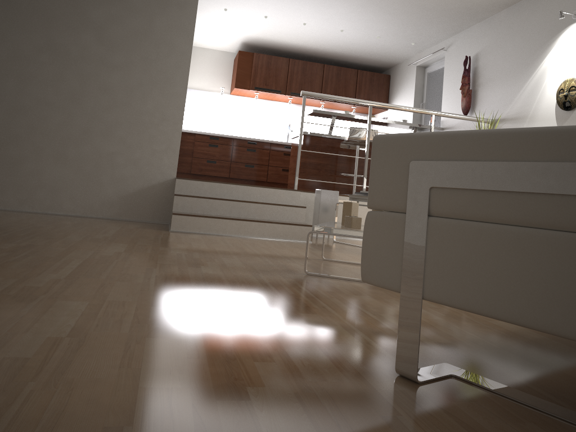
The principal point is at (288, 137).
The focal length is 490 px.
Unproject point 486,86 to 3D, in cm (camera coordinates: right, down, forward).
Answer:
(239, -61, 595)

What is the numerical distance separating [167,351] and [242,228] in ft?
9.94

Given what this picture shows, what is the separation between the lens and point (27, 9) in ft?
15.2

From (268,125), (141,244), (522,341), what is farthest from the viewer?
(268,125)

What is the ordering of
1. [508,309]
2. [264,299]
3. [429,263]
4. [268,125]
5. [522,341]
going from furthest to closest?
[268,125], [264,299], [522,341], [429,263], [508,309]

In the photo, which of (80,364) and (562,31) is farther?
(562,31)

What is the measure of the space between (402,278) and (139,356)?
2.06ft

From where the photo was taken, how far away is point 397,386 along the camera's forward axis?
1.08 m

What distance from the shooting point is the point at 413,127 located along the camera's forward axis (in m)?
6.76

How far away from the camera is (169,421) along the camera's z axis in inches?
32.1

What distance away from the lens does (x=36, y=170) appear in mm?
4528

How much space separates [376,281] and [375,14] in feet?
18.2

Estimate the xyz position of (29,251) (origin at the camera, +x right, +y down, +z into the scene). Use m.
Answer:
(-1.24, 0.55, 2.37)

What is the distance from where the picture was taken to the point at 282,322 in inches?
59.8

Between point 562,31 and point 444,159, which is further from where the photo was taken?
point 562,31

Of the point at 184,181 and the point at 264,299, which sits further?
the point at 184,181

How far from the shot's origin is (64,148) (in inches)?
181

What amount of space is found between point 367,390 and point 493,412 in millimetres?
252

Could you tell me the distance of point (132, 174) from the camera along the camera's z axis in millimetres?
4723

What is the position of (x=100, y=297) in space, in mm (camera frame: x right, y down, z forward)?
(-609, 522, 1599)

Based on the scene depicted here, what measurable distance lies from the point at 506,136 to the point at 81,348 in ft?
3.43

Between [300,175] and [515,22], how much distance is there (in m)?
3.12

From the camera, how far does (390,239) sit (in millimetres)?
1218
